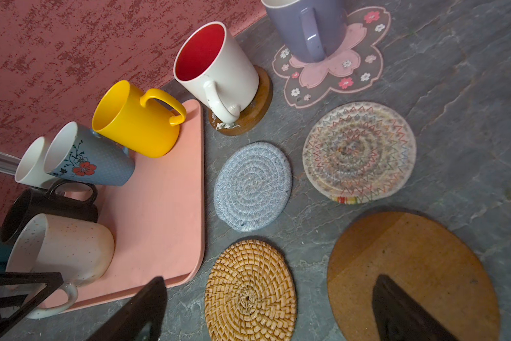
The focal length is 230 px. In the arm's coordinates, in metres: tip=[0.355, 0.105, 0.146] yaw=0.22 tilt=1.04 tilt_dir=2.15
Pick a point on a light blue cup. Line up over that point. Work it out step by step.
Light blue cup: at (94, 160)
Going straight down, the gripper lands at: (338, 286)
Error right in the image: about -0.331 m
Error up in the image: about 0.163 m
Image right, in the arm's axes = (cos(yaw), sin(yaw)) = (cos(0.22), sin(0.22)) = (0.976, 0.218)
Image up, in the arm's axes = (-sin(yaw), cos(yaw)) = (-0.218, 0.976)
Move = error right * image right + error up * image up = -0.331 * (0.976, 0.218) + 0.163 * (-0.218, 0.976) = (-0.359, 0.087) m
Target = tip + move = (0.355, 0.105) + (-0.359, 0.087) = (-0.004, 0.192) m
Distance to move = sqrt((-0.359)^2 + 0.087^2) = 0.369 m
Lined up already (within 0.02 m)? 0.369 >= 0.02, so no
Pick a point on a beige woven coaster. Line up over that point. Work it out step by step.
Beige woven coaster: at (359, 152)
Going straight down, the gripper lands at: (338, 286)
Error right in the image: about 0.036 m
Error up in the image: about 0.112 m
Image right, in the arm's axes = (cos(yaw), sin(yaw)) = (cos(0.22), sin(0.22)) = (0.976, 0.218)
Image up, in the arm's axes = (-sin(yaw), cos(yaw)) = (-0.218, 0.976)
Move = error right * image right + error up * image up = 0.036 * (0.976, 0.218) + 0.112 * (-0.218, 0.976) = (0.011, 0.117) m
Target = tip + move = (0.355, 0.105) + (0.011, 0.117) = (0.366, 0.222) m
Distance to move = sqrt(0.011^2 + 0.117^2) = 0.118 m
Lined up already (within 0.02 m)? 0.118 >= 0.02, so no
